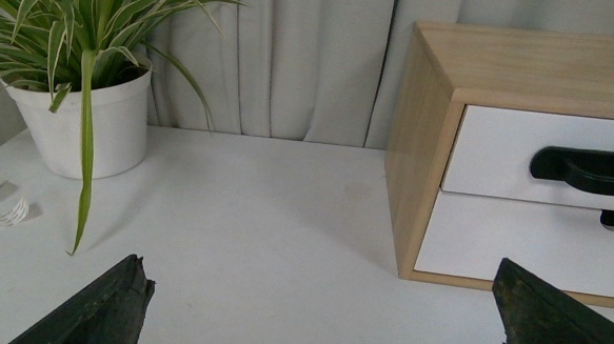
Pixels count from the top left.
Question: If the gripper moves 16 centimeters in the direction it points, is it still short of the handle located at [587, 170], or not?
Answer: yes

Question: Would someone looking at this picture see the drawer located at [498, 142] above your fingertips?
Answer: yes

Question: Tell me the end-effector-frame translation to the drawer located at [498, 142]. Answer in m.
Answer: 0.172 meters right, 0.065 meters down, 0.237 meters forward

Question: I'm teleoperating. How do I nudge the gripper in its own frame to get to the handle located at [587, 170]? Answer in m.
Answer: 0.233 meters right, 0.077 meters down, 0.211 meters forward

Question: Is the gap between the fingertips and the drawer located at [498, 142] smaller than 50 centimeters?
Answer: yes

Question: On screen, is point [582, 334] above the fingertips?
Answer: no

